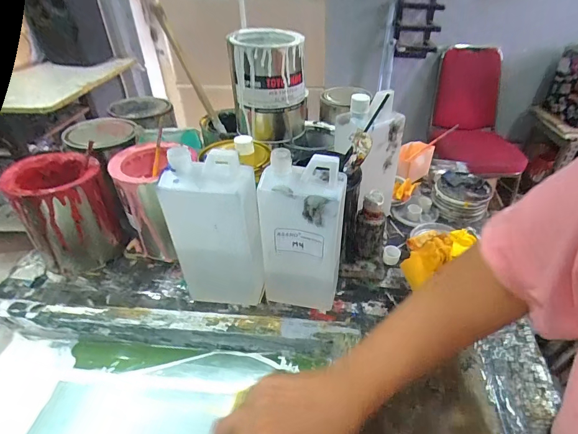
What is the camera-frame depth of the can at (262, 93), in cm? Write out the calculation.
Edges: (266, 27), (266, 143)
Real span parallel to the image plane ≈ 17.3 cm
Span in pixels = 143 − 27 = 116 px
Focal length ≈ 360 px
Distance = focal length × real span / span in pixels = 360 × 17.3 / 116 = 53.7 cm
